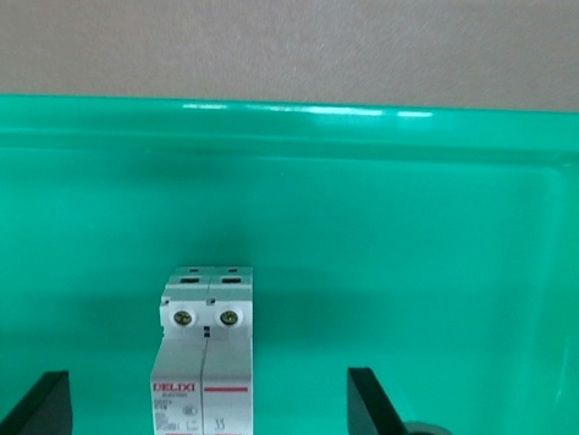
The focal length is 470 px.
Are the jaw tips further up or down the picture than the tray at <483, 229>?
The jaw tips are further down in the picture.
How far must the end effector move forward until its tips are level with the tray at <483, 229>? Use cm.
I'd say 5.4 centimetres.
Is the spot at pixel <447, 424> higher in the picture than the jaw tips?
No.
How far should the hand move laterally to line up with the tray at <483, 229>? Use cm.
I'd say 12.2 centimetres right.
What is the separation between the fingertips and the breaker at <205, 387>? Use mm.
Approximately 3 millimetres.
